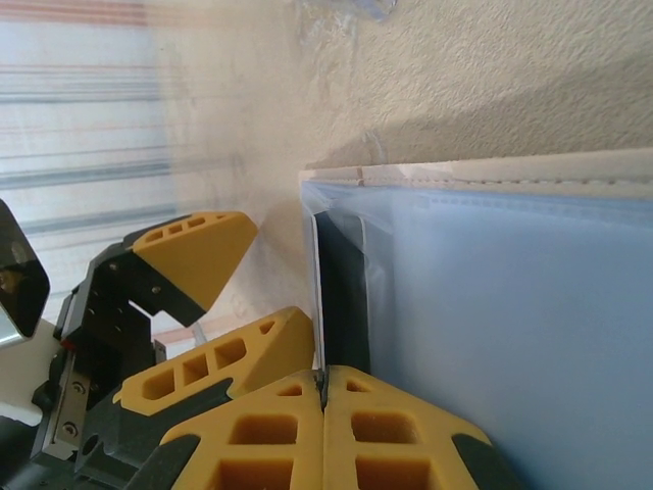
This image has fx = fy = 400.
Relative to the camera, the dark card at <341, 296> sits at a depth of 14 centimeters.
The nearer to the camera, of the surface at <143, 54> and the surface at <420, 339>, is the surface at <420, 339>.
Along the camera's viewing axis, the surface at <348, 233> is 13 centimeters out.
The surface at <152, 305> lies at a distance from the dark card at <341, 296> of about 14 centimeters.
